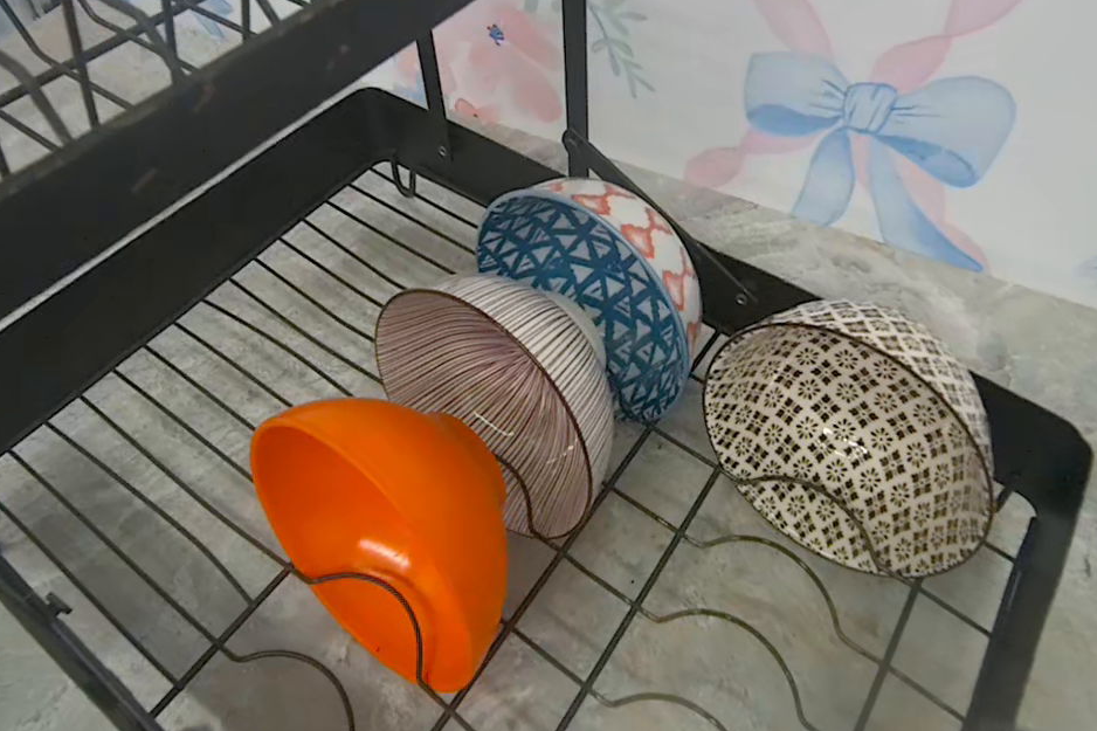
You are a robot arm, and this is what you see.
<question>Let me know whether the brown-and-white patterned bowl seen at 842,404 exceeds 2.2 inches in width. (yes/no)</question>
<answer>yes</answer>
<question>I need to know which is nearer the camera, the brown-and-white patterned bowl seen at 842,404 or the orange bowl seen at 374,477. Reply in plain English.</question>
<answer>Between the orange bowl seen at 374,477 and the brown-and-white patterned bowl seen at 842,404, the nearer to the camera turns out to be the orange bowl.</answer>
